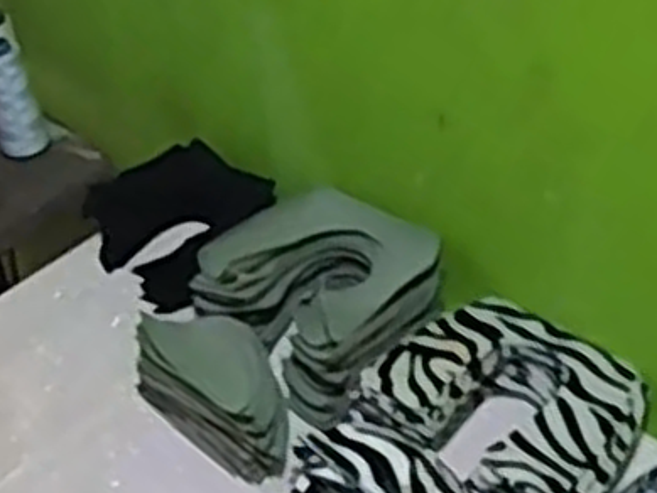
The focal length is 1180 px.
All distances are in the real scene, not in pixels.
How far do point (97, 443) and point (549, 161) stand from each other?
0.36 metres

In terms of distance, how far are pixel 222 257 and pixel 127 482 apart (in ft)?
0.59

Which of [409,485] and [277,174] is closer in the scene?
[409,485]

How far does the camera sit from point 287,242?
2.897 ft

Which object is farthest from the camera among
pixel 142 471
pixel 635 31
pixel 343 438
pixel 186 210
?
pixel 186 210

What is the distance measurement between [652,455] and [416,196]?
237 millimetres

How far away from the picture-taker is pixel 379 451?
715 mm

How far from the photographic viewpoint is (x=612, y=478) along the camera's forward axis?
73.5cm

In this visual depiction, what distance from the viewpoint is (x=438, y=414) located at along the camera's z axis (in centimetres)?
76.4

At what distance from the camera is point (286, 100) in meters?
0.94

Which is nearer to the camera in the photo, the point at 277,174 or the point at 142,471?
the point at 142,471

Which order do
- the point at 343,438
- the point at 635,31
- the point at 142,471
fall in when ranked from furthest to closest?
the point at 142,471
the point at 343,438
the point at 635,31

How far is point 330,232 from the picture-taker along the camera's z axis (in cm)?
89.0

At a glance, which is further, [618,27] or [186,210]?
[186,210]

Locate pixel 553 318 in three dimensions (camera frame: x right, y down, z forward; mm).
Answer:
(149, 48, 801)

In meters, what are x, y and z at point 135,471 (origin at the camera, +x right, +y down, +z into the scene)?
(-0.130, 0.153, 0.799)

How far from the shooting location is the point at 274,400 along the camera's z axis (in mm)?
776

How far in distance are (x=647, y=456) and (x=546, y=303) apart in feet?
0.38

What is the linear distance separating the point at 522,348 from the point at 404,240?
12.1cm

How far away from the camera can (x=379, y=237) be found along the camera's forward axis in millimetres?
882

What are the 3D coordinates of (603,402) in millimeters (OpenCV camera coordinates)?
(172, 98, 760)

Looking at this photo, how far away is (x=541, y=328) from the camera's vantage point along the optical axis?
818mm

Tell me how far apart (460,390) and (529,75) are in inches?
8.21
